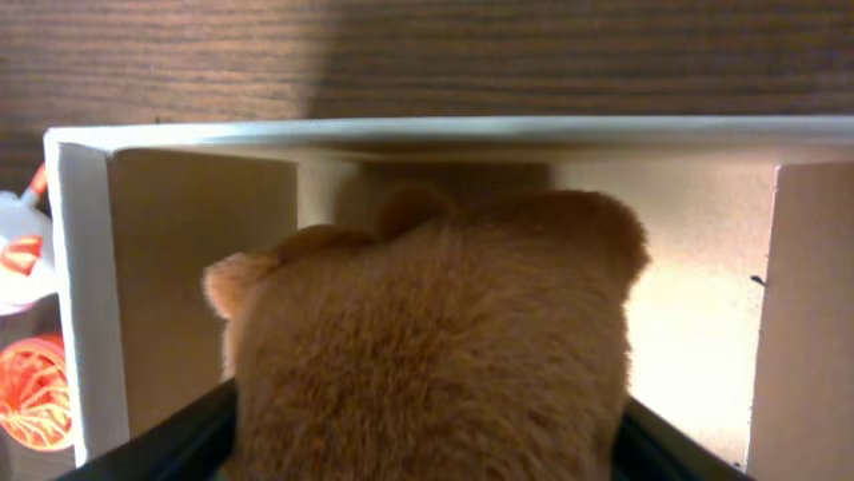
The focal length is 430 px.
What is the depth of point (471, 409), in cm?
6.2
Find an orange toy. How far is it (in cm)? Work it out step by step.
Position in the image: (34, 382)
Opposite edges: (36, 337), (36, 449)
Span in pixels = 449 - 337 = 112 px
True span ~ 4.9 cm
Distance from the camera = focal length * true span / span in pixels = 430 * 4.9 / 112 = 18.8 cm
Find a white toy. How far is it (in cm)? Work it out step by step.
Position in the image: (28, 285)
Opposite edges: (28, 187), (28, 307)
Span in pixels = 307 - 187 = 120 px
True span ~ 5.1 cm
Distance from the camera = focal length * true span / span in pixels = 430 * 5.1 / 120 = 18.3 cm
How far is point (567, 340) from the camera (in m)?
0.067
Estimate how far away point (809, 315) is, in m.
0.132
